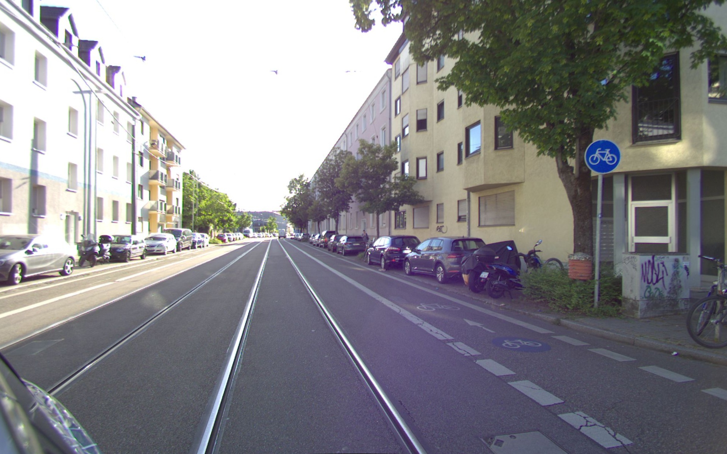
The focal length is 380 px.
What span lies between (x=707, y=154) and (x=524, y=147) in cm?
529

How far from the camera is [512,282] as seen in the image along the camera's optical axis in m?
8.87

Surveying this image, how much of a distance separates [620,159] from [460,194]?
11.4 m

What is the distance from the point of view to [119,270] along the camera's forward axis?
1732cm

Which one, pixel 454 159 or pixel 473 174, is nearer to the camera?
pixel 473 174

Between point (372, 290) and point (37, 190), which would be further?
point (37, 190)

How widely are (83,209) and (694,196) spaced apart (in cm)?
2845

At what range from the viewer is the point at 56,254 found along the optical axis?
13.2m

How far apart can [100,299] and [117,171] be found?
22.6 m

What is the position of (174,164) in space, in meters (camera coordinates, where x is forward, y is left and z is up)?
(41.36, 20.07, 6.51)

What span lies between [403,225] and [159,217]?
26.3m

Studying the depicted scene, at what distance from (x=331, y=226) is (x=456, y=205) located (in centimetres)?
4101

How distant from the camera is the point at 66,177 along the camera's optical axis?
2100cm

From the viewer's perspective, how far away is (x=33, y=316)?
23.1 ft

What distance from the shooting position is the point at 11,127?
16331 mm

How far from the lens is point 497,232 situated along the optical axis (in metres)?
15.0

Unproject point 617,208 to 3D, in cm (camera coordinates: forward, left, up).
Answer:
(1143, -786, 52)

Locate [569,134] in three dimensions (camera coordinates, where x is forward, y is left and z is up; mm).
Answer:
(7195, -4027, 1681)

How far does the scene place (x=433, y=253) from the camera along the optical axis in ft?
40.1

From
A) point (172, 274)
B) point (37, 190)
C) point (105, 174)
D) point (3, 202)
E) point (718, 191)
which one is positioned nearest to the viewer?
point (718, 191)

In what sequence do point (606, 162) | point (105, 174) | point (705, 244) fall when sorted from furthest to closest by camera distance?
point (105, 174), point (705, 244), point (606, 162)

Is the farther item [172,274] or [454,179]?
[454,179]

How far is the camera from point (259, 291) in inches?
400
